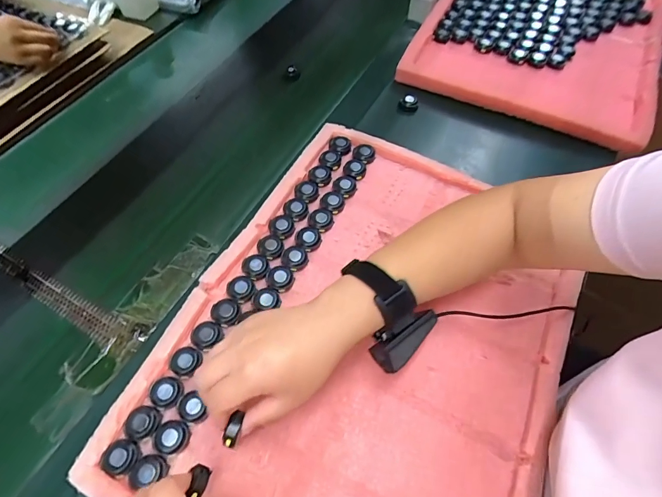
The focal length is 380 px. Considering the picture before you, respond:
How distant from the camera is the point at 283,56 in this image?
87.0 centimetres

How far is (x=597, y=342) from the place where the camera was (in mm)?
550

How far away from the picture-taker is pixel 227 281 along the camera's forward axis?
1.430 feet

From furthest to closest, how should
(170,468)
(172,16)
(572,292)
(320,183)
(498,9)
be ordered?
(172,16), (498,9), (320,183), (572,292), (170,468)

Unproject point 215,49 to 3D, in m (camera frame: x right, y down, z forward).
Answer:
(-0.272, -0.468, 0.901)

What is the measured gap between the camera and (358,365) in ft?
1.30

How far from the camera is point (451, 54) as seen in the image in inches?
25.91

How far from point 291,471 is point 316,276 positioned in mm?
198

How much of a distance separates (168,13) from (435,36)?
553 millimetres

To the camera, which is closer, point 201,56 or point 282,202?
point 282,202

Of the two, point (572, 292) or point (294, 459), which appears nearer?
point (294, 459)

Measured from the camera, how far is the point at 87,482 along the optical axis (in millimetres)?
333

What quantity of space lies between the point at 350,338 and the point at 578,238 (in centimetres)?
21.7

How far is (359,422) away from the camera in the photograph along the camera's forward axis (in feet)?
1.21

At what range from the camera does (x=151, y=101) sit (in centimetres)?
85.4

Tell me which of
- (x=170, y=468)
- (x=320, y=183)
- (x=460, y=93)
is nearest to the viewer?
(x=170, y=468)

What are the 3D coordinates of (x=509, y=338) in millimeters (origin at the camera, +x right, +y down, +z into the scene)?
(191, 96, 410)

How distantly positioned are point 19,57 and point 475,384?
802 mm

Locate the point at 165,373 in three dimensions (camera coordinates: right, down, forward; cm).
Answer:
(-16.5, 12.4, 38.3)

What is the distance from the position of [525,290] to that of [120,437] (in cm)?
44.3

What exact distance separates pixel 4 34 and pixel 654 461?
0.90 meters

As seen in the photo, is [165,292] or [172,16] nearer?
[165,292]

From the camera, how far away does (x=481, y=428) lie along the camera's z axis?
14.62 inches
